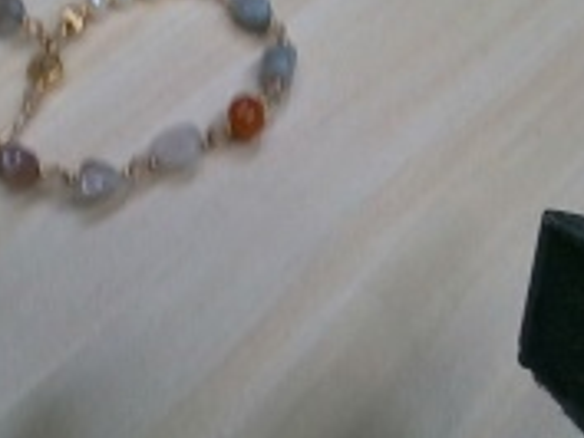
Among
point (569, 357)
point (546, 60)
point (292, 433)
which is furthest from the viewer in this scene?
point (546, 60)

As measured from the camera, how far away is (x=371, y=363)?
0.129 metres

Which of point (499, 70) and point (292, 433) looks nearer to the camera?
point (292, 433)

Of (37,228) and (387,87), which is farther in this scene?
(387,87)

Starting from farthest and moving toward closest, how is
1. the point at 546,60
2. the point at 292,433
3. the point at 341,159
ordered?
1. the point at 546,60
2. the point at 341,159
3. the point at 292,433

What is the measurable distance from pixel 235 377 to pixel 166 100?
6.1 centimetres

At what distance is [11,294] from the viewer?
0.123m

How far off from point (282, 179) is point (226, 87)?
0.025 metres

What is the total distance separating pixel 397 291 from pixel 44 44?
9.0 cm

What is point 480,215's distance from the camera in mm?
148

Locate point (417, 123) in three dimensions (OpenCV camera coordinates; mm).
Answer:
(26, -20, 156)

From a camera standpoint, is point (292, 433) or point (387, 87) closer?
point (292, 433)

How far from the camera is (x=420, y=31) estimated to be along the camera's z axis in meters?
0.170

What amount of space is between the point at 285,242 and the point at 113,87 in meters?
0.050

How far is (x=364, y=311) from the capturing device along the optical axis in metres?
0.133

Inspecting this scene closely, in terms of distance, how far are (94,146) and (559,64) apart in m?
0.106

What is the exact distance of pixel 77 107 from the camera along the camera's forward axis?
0.475ft

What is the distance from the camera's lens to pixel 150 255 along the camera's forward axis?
0.431ft

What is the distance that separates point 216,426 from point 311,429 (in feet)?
0.052

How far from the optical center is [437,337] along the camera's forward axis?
133mm

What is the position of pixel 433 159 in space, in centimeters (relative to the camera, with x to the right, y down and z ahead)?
(2.8, -1.2, 15.3)

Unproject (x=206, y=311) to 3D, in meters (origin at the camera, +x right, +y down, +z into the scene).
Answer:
(-0.016, 0.017, 0.128)

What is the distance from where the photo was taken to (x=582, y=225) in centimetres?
9.3
